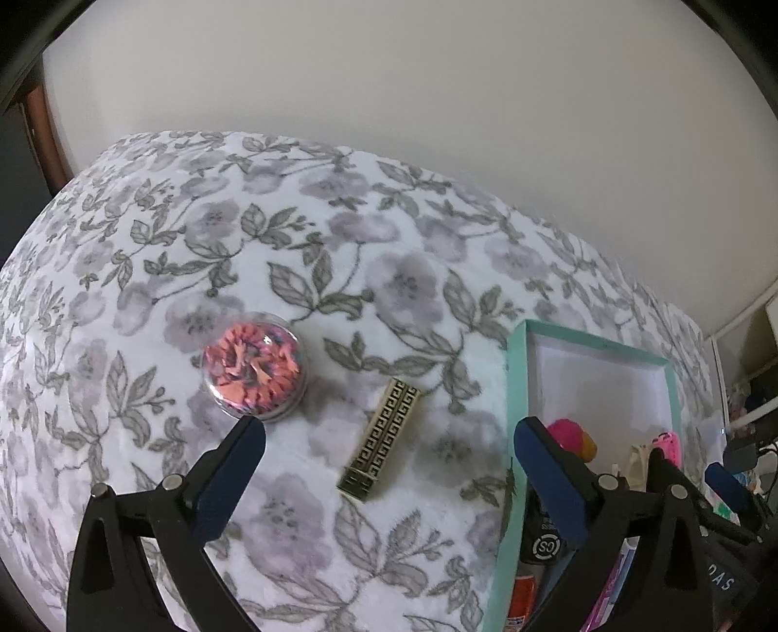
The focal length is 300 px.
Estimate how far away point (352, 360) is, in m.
0.206
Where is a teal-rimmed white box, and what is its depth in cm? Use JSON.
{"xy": [617, 389], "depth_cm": 22.7}
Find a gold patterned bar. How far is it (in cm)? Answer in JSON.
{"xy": [398, 400], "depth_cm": 18.4}
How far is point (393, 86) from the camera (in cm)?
27.2
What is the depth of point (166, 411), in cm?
16.3
